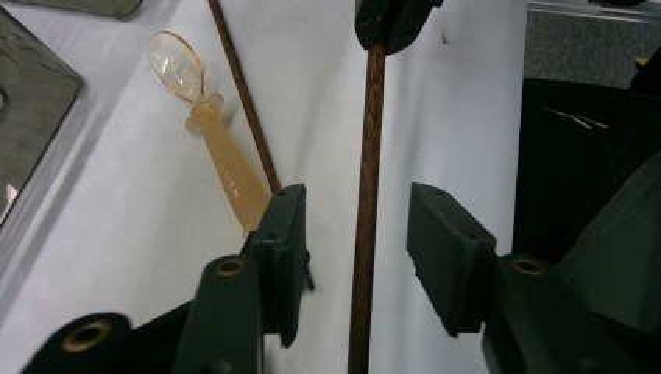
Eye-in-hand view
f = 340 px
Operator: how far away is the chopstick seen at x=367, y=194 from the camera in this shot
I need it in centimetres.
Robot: 9.4 cm
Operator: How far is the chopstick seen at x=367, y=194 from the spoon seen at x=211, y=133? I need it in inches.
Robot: 4.7 in
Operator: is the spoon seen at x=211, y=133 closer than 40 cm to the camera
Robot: Yep
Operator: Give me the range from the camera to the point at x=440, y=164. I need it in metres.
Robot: 0.175 m
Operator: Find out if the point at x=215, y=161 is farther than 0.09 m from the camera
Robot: Yep
